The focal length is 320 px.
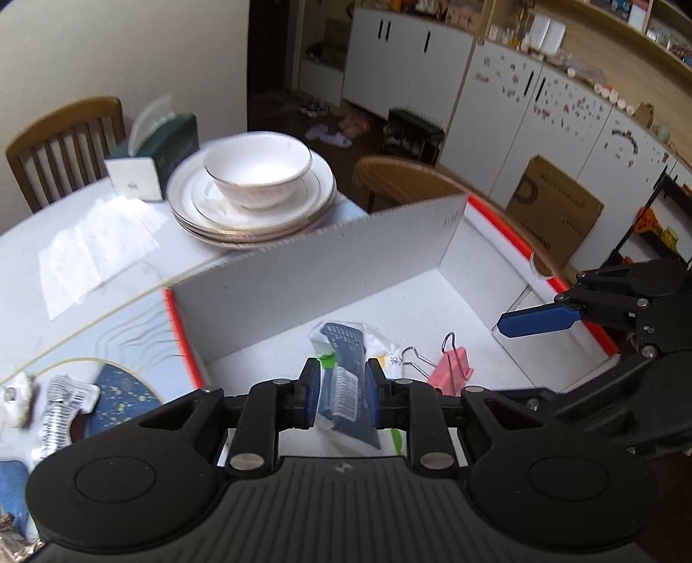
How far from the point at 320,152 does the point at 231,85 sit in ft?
3.364

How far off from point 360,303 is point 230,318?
0.137 metres

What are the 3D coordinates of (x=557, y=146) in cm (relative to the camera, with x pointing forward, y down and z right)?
(126.9, -72.6, 109.9)

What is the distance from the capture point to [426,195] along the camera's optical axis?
48.7cm

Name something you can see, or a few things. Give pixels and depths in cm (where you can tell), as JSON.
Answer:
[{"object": "white table", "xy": [26, 261]}, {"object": "white packet", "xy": [387, 353]}, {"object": "dark green tissue box", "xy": [169, 150], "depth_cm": 37.5}, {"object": "white cardboard box", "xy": [329, 264], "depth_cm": 26.0}, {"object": "pink binder clip", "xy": [450, 368], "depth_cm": 26.5}, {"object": "dark blue packet", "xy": [348, 373], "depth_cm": 20.8}]

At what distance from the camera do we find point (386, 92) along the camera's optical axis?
1951 millimetres

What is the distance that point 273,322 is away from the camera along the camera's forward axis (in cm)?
27.5

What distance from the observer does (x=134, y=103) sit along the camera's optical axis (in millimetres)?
802

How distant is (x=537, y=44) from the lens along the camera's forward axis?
1.186 meters

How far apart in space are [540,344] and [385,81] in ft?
7.269

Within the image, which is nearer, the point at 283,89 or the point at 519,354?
the point at 519,354

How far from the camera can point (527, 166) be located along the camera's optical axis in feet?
4.370

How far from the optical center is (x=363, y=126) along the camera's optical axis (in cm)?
223.4

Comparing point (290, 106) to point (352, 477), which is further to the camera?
point (290, 106)

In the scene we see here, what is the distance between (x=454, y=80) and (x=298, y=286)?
1894 millimetres

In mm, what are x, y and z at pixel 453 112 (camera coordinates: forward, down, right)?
(1664, -1061, 665)

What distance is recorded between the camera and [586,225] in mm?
1237

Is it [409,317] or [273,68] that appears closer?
[409,317]
